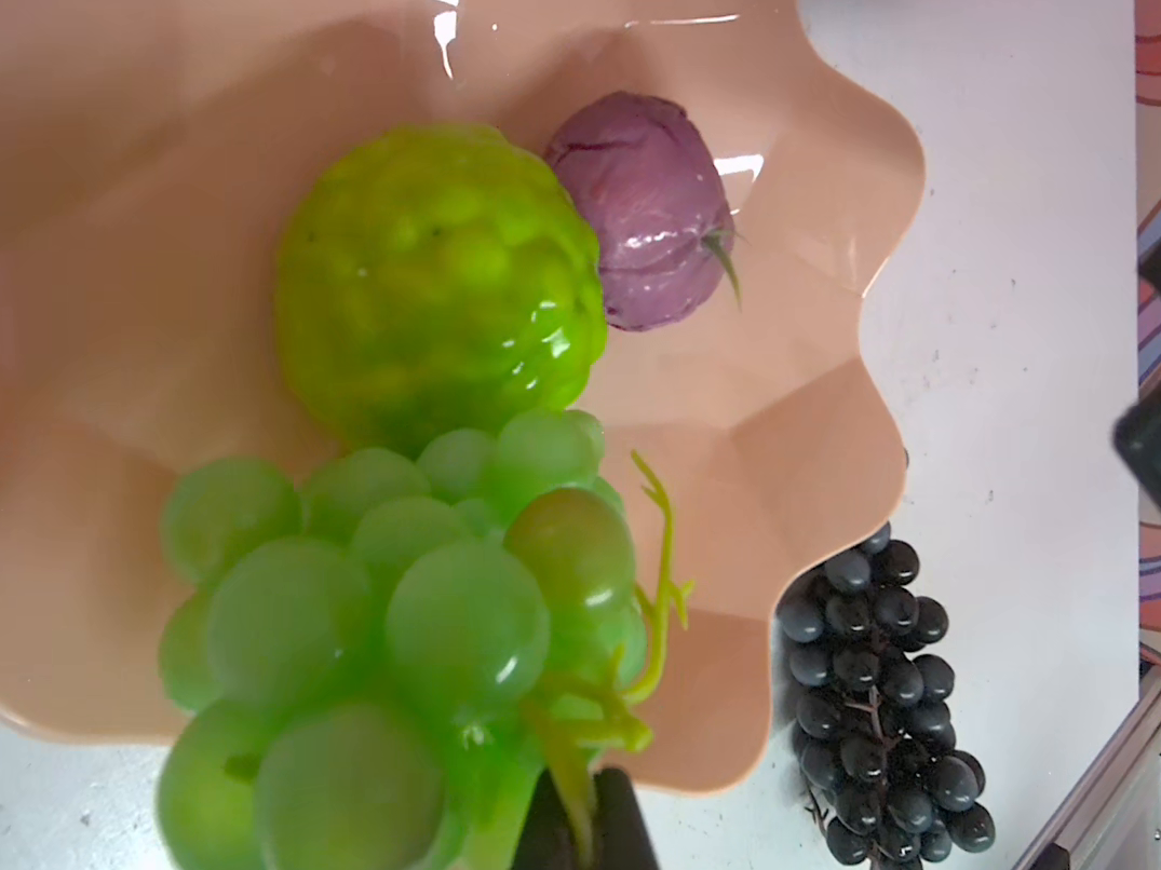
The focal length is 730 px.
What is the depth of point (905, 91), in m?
0.332
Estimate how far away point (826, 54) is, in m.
0.299
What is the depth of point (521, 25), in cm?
19.3
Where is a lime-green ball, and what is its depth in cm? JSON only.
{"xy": [436, 263], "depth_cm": 13.6}
